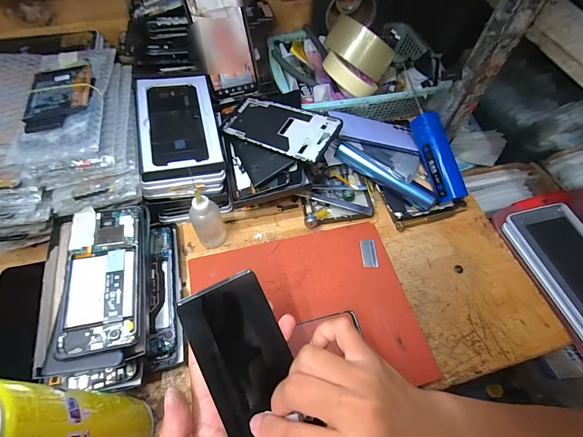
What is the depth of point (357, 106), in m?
0.496
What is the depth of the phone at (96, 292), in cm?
32.4
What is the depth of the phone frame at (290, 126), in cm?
41.6
